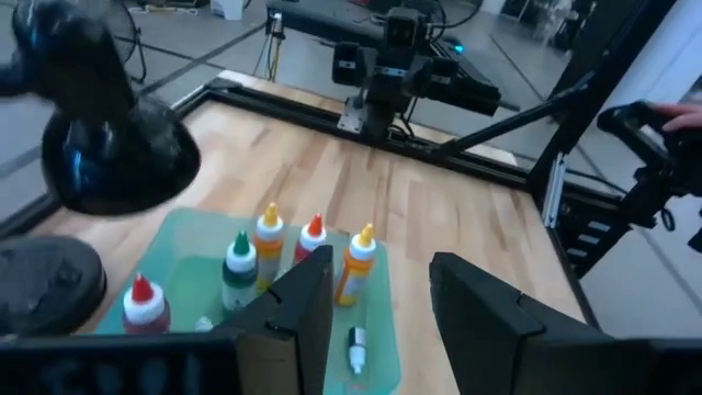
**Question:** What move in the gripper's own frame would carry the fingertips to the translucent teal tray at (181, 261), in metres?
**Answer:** Left 0.218 metres, down 0.157 metres, forward 0.277 metres

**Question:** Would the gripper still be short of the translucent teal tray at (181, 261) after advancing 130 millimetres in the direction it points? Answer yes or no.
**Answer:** Yes

